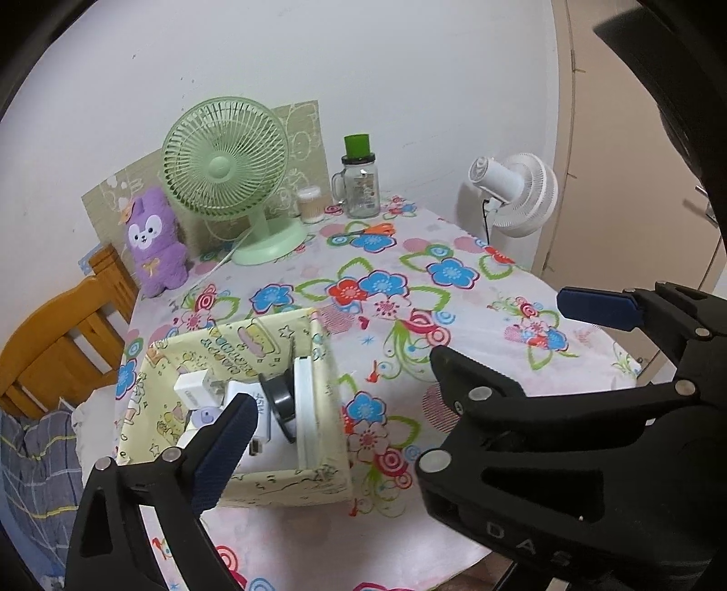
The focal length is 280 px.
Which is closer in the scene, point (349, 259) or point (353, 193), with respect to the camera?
point (349, 259)

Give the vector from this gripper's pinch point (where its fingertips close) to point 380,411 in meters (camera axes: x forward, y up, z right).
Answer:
(0.141, -0.060, 0.015)

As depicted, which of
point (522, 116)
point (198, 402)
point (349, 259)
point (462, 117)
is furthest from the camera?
point (522, 116)

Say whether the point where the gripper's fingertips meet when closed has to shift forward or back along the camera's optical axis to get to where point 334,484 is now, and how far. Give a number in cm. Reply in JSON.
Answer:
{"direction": "forward", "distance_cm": 2.8}

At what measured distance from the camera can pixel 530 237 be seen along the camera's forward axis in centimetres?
120.3

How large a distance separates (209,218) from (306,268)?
0.200 meters

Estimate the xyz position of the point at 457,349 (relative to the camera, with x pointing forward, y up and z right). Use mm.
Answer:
(317, -37, 107)

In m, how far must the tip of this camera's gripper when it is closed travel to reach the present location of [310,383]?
0.128

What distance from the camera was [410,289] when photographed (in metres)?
0.403

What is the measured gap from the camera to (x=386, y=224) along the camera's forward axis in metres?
0.560

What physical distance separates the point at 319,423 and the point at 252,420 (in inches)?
2.90

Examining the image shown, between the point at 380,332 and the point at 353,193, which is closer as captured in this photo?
the point at 380,332

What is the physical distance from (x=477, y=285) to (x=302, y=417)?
12.28 inches

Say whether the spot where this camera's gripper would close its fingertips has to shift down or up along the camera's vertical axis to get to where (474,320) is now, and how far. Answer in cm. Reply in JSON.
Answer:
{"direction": "up", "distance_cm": 3.1}

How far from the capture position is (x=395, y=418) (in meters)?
0.266

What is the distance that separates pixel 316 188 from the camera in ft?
1.880

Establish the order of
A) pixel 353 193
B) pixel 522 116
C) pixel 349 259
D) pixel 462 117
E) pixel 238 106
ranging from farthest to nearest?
pixel 522 116 > pixel 462 117 > pixel 353 193 > pixel 349 259 > pixel 238 106

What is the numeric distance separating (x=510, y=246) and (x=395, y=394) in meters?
1.188

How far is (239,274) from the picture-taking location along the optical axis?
0.488 meters

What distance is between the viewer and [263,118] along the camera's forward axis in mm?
315

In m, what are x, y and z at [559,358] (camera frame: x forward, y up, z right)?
(0.285, -0.050, 0.240)

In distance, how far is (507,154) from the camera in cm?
82.6

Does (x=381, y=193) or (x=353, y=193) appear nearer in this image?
(x=353, y=193)

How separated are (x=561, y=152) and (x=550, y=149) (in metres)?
0.058

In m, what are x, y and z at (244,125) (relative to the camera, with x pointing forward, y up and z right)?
(0.307, 0.280, -0.178)

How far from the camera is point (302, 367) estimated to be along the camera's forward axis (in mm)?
261
